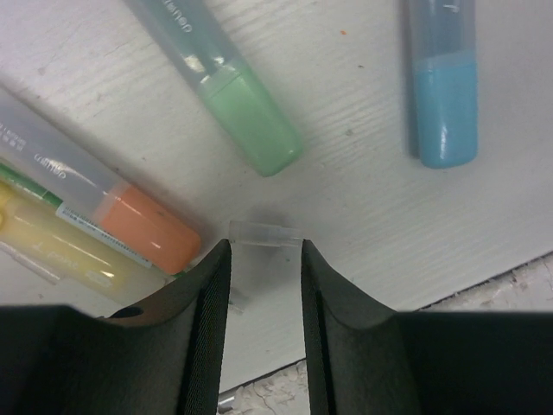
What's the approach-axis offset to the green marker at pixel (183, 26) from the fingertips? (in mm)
50 mm or so.
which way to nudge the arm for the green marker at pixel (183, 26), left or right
My answer: left.
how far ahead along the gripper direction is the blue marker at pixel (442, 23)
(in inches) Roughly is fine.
2 in in the pointing direction.
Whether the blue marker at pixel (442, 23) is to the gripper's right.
Yes.
